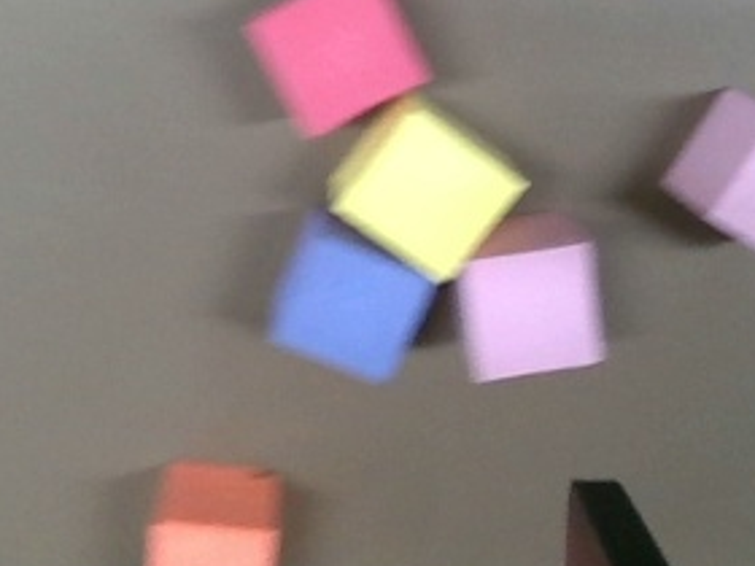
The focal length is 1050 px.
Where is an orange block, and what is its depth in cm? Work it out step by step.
Pixel: (217, 545)
Endpoints: (143, 542), (277, 555)
Apparent size = √((277 − 143)² + (555 − 542)²) = 135 px
Actual size ≈ 6.9 cm
Depth = focal length × actual size / apparent size = 1050 × 6.9 / 135 = 53.7 cm
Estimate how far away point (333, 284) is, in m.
0.500
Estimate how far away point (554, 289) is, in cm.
50.2
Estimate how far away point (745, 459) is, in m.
0.589
